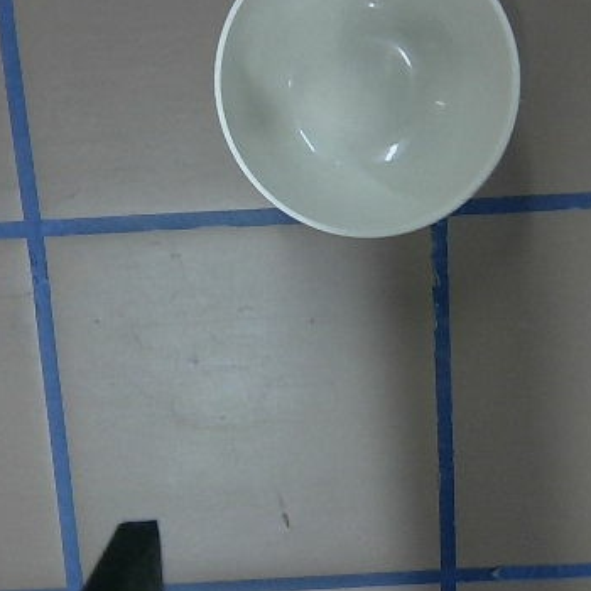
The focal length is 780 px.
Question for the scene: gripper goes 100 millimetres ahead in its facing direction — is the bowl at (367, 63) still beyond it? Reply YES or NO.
YES
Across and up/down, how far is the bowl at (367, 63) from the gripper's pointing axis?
right: 4 millimetres, up: 133 millimetres
